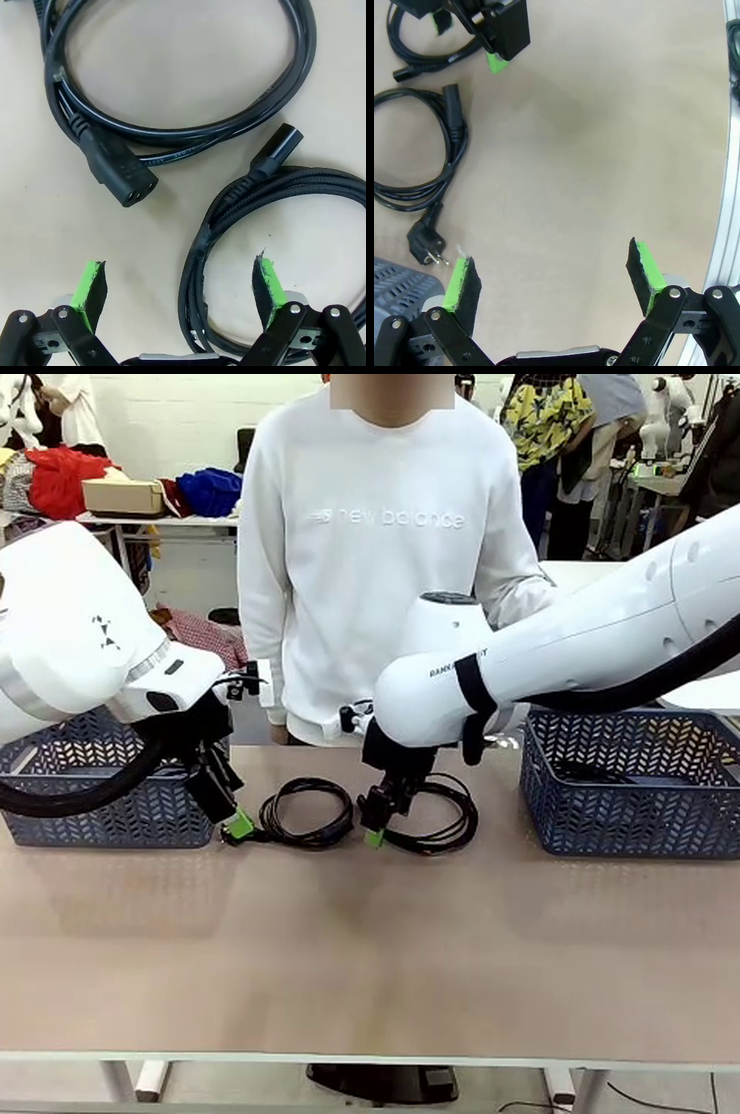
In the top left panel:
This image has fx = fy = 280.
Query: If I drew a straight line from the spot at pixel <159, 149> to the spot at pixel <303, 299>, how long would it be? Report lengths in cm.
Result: roughly 11.0 cm
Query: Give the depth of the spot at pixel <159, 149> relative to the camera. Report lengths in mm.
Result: roughly 158 mm
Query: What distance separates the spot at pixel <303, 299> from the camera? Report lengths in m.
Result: roughly 0.098 m
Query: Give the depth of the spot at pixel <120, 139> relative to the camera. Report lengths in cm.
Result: roughly 14.7 cm
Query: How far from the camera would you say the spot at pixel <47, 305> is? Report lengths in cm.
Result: roughly 19.2 cm
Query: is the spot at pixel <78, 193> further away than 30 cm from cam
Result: no
